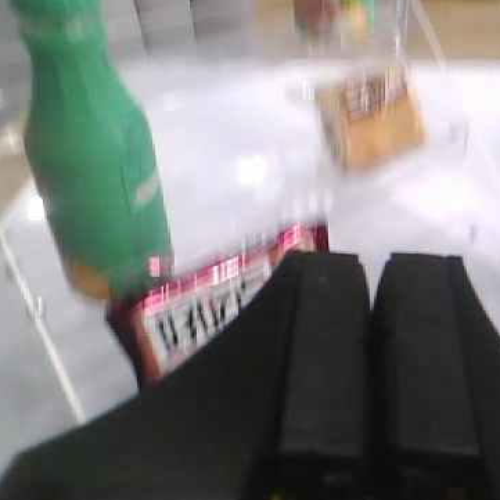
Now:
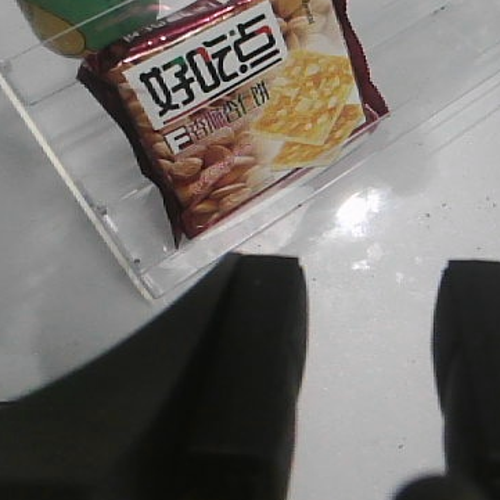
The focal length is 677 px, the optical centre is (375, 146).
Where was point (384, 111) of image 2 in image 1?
hidden
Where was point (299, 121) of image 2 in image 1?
hidden
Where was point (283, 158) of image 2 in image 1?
hidden
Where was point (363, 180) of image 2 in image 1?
hidden
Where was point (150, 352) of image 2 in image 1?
on the gripper
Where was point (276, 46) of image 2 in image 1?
hidden
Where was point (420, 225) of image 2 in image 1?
hidden
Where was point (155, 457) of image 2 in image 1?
on the gripper
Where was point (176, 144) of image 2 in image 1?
hidden
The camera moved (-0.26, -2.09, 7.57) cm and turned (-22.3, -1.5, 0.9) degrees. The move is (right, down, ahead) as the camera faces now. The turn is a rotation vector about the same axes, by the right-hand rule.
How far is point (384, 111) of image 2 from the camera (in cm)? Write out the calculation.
Same point in image 1: hidden, so can't triangulate
Estimated depth ≈ 43.1 cm
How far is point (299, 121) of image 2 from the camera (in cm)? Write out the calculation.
Same point in image 1: hidden, so can't triangulate
Estimated depth ≈ 38.6 cm
